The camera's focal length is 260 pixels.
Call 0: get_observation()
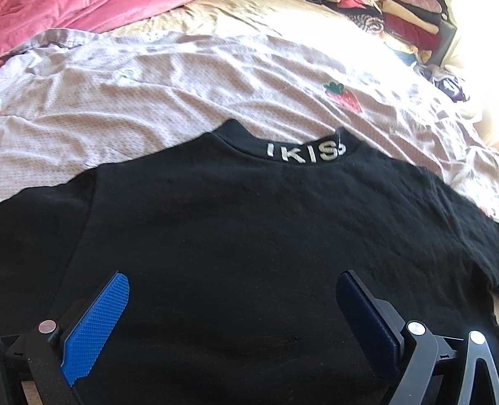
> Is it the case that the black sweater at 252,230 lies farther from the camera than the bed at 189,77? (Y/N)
N
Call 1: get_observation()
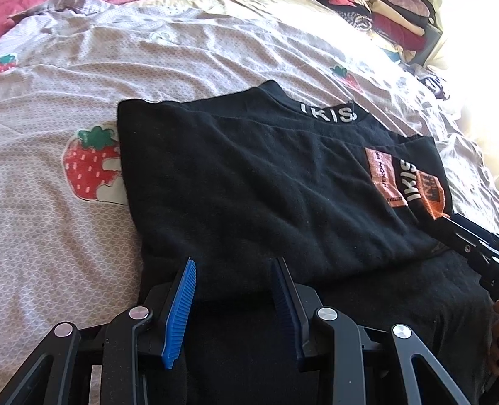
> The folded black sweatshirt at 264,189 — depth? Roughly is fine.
Around 17 cm
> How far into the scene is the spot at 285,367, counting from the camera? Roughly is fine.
Around 12 cm
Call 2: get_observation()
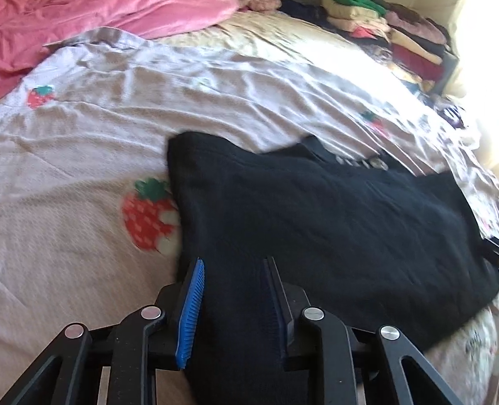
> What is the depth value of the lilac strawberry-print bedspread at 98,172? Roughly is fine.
Around 21 cm
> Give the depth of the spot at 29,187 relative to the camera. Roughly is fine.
Around 18 cm
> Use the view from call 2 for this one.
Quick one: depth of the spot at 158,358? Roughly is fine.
Around 6 cm
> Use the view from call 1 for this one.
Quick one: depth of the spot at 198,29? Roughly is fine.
Around 31 cm
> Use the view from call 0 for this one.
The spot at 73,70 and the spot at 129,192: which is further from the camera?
The spot at 73,70
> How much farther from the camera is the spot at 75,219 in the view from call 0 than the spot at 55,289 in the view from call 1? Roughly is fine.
4 cm
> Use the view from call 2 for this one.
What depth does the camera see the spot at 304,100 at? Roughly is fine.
Around 37 cm
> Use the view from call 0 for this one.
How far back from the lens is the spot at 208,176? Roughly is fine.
Around 20 cm
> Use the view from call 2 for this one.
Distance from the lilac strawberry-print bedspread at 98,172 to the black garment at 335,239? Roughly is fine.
Around 22 cm
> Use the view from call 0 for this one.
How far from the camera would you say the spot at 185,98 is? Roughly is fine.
Around 26 cm
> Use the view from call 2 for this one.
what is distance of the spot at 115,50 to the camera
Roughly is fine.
Around 41 cm
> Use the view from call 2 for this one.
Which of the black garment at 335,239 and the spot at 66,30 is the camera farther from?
The spot at 66,30
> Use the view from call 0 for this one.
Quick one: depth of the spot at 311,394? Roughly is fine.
Around 12 cm
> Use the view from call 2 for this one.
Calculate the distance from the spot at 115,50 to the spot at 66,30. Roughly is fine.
Around 16 cm
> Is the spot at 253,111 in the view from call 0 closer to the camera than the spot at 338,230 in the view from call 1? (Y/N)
N
